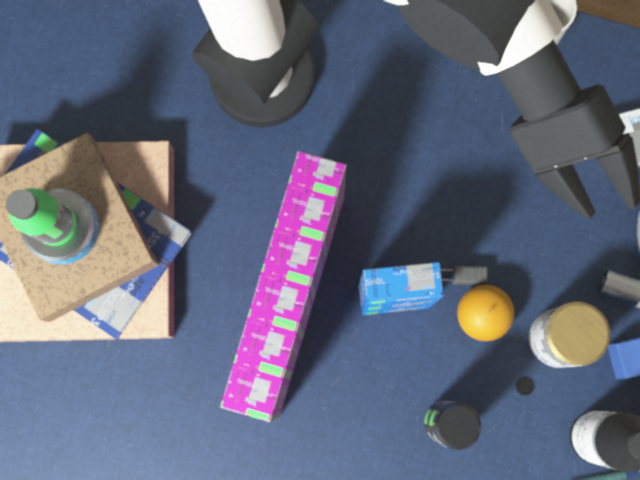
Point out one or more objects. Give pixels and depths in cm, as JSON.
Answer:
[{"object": "charger", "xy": [468, 275], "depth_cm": 124.8}, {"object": "box", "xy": [400, 288], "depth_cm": 109.9}]

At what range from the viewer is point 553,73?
871 millimetres

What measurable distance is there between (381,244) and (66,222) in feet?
1.324

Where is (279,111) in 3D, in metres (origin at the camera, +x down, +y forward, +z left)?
(-0.165, 1.274, 0.052)

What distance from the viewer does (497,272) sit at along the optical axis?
4.185 ft

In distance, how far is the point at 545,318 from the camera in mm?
1190

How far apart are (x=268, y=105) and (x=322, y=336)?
0.995 ft

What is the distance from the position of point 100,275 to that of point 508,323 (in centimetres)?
49.4

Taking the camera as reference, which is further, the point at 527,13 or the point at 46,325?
the point at 46,325

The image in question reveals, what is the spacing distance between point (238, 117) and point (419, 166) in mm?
243

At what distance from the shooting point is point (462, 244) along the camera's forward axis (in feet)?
4.204

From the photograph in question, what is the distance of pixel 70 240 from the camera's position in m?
1.141

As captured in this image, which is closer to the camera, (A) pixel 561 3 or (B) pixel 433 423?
(B) pixel 433 423

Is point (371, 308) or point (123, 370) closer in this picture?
point (371, 308)

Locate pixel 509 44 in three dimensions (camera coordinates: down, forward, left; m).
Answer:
(-0.167, 0.852, -0.162)

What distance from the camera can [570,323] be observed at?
1.155 metres

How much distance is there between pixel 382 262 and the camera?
1.279 m

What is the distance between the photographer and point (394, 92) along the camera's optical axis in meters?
1.312
